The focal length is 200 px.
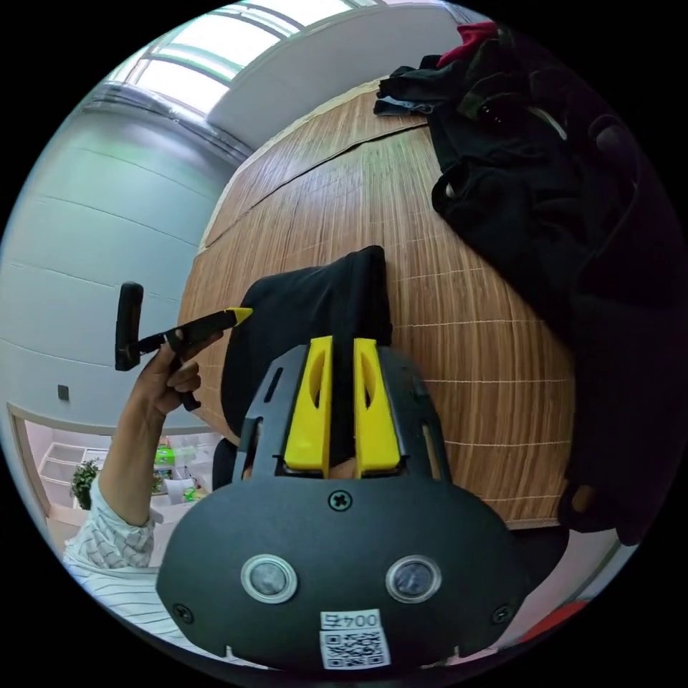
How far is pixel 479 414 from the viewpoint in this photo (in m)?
0.222

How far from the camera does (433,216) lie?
29.8 cm

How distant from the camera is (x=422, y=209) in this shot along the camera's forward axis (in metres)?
0.311

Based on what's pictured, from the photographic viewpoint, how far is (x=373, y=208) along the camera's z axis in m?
0.369

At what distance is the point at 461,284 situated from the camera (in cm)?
26.2

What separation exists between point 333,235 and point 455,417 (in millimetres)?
431

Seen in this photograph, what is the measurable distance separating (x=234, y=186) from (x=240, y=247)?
0.971 m

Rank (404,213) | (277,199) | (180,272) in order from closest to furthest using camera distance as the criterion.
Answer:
(404,213), (277,199), (180,272)

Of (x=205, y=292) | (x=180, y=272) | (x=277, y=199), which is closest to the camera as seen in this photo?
(x=277, y=199)

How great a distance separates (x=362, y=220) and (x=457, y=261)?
0.226 meters

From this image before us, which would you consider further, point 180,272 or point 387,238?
point 180,272

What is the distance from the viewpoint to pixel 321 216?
0.453 m

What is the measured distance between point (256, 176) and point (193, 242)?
4.202 ft

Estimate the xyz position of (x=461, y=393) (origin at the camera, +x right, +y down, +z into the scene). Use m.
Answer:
(0.157, 0.061, 0.241)

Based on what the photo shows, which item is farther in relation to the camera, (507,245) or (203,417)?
(203,417)

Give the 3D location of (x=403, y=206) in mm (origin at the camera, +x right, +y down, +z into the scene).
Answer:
(118, -281, 332)

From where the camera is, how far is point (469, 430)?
8.82 inches

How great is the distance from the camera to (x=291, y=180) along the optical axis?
1.944 ft

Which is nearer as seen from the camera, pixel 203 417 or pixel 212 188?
pixel 203 417

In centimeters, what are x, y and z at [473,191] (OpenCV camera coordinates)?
(20.6, -24.9, 22.1)

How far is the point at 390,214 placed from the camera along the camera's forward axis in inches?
13.62

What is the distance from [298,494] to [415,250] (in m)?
0.362

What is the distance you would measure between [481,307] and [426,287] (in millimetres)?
90
